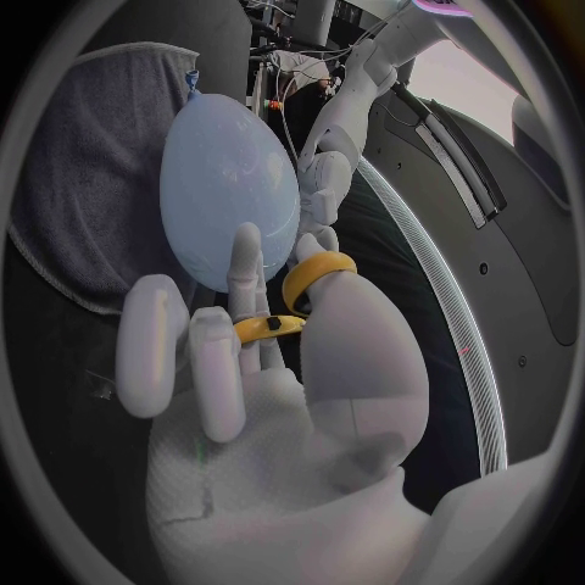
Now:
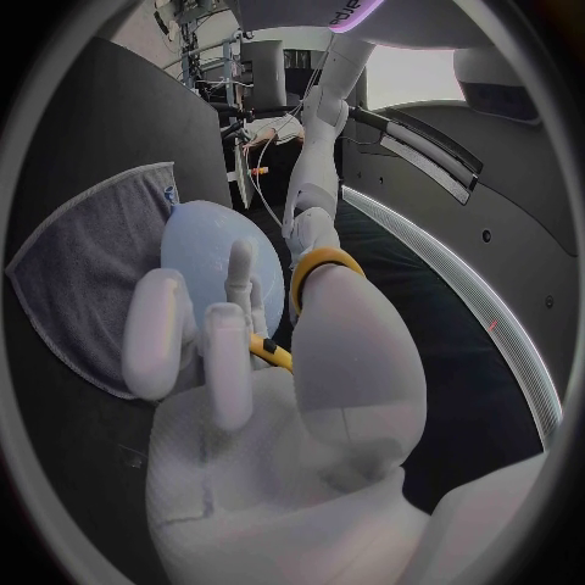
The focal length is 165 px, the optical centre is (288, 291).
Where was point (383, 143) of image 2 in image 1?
[418, 130]
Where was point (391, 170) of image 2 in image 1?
[412, 161]
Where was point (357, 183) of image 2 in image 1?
[375, 158]
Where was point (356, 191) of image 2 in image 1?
[371, 165]
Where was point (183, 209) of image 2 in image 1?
[202, 100]
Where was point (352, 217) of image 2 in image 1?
[361, 189]
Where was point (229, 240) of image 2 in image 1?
[256, 147]
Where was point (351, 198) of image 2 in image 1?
[364, 170]
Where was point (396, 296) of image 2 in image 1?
[385, 281]
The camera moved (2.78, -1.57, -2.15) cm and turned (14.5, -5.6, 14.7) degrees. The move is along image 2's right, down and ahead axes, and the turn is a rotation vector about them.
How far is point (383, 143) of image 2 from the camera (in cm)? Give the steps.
Same point in image 1: (418, 130)
Lens distortion: too large to triangulate
Estimated depth: about 46.9 cm
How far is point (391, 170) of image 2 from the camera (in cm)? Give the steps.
Same point in image 1: (412, 161)
Lens distortion: too large to triangulate
Estimated depth: about 155.7 cm
